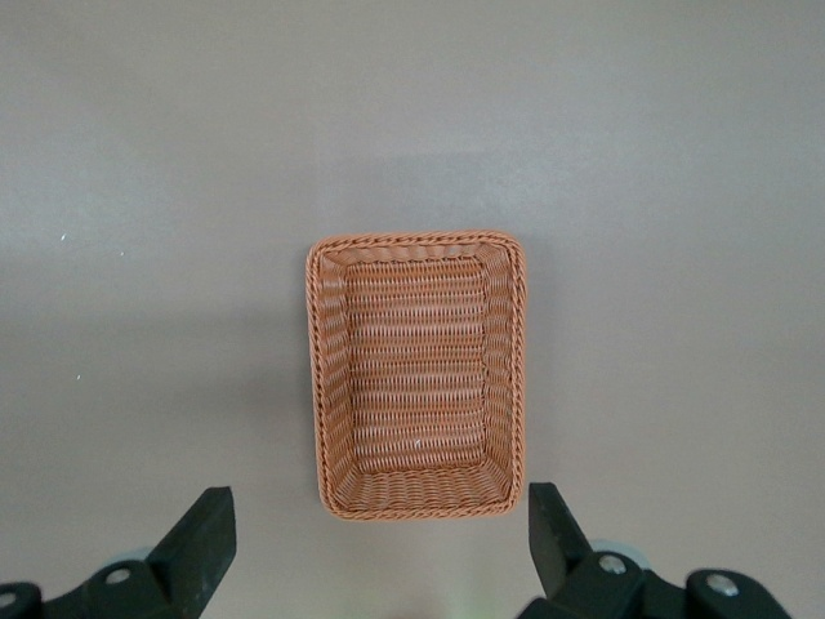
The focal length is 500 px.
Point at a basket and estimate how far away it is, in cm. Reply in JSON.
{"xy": [417, 315], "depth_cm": 62.3}
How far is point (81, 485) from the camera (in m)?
0.659
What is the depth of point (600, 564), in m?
0.105
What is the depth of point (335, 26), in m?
0.572
